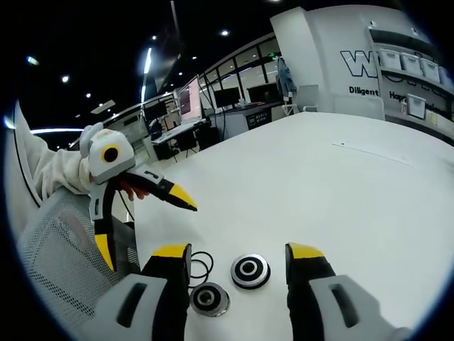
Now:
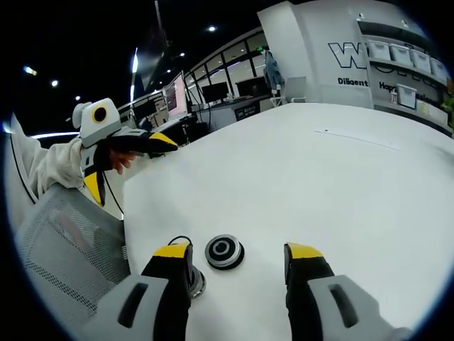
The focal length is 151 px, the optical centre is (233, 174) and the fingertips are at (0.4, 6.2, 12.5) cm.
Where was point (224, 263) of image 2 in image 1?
[251, 284]
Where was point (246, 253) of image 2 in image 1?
[271, 272]
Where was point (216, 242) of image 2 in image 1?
[243, 262]
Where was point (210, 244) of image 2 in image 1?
[236, 263]
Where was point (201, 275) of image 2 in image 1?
[226, 294]
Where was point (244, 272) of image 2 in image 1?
[269, 291]
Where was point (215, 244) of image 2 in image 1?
[242, 263]
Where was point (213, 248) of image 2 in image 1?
[240, 267]
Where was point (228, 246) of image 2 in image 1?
[255, 267]
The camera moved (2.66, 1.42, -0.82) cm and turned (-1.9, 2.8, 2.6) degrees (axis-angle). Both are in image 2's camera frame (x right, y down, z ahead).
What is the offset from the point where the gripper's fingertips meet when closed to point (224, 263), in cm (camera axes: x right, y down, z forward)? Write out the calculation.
In image 1: (251, 284)
Lens distortion: too large to triangulate
Estimated depth ≈ 13.7 cm
Right of the camera ≈ -0.9 cm
Down from the camera ≈ 9.2 cm
From the fingertips = (right, down, depth) − fingertips = (-0.9, 9.2, 13.7) − (0.4, 6.2, 12.5) = (-1.3, 3.0, 1.2) cm
Between the fingers? no
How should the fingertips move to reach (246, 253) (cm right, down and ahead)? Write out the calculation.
In image 1: (271, 272)
Lens distortion: too large to triangulate
Estimated depth ≈ 15.8 cm
Right of the camera ≈ 1.5 cm
Down from the camera ≈ 9.1 cm
From the fingertips = (right, down, depth) − fingertips = (1.5, 9.1, 15.8) − (0.4, 6.2, 12.5) = (1.1, 2.9, 3.3) cm
Between the fingers? no
